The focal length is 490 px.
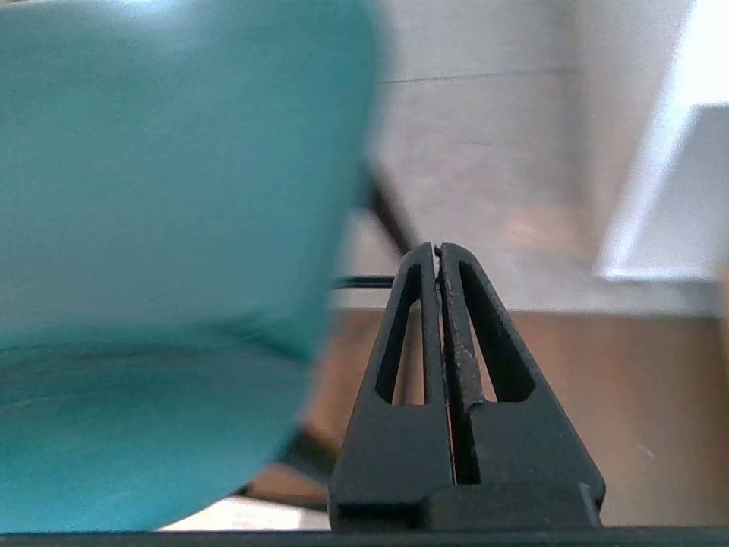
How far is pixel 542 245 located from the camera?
87.0 centimetres

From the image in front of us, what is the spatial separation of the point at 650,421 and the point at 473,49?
36.11 inches

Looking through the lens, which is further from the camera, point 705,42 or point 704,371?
point 704,371

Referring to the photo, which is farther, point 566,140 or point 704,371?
point 566,140

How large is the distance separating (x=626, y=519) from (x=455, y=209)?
23.19 inches

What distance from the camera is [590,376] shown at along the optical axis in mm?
740

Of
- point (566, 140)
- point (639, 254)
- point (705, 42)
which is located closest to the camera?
point (705, 42)

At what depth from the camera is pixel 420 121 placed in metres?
1.092

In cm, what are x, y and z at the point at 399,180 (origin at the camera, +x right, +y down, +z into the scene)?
(7.4, -19.5, 102.3)

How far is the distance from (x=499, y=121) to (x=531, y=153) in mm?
113

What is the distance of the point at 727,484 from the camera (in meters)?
0.621

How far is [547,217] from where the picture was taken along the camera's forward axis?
0.896m

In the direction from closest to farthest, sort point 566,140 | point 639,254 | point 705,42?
point 705,42 < point 639,254 < point 566,140

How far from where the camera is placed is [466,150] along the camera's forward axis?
3.346ft

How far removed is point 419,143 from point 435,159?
0.060 m

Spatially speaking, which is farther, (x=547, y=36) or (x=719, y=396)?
(x=547, y=36)

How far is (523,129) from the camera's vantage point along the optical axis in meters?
1.011

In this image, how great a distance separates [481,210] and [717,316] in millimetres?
436

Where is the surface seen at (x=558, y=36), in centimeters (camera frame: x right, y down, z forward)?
(46.0, -56.1, 112.0)

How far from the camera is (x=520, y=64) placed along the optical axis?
110.4 centimetres

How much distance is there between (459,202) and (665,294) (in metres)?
0.402

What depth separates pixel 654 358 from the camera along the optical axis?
727 mm

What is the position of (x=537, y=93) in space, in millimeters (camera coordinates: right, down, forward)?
(382, -397, 1051)
